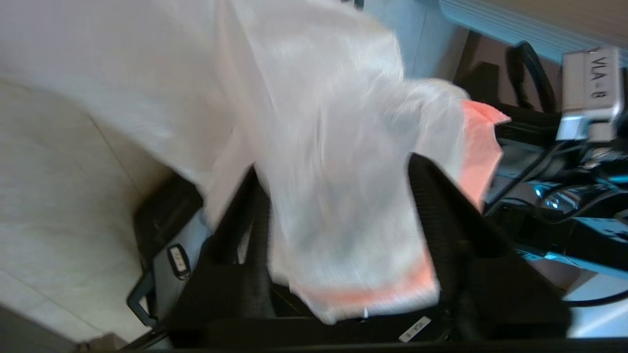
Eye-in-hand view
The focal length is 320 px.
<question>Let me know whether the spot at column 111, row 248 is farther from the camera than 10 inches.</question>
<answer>Yes.</answer>
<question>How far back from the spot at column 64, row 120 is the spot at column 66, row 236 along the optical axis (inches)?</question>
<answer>It's 4.5 inches farther away.</answer>
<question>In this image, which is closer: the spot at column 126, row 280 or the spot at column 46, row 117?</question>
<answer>The closer one is the spot at column 46, row 117.</answer>
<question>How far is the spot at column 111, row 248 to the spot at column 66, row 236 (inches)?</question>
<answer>approx 4.0 inches</answer>
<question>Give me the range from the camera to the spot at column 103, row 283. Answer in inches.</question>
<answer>Maybe 32.0 inches.</answer>
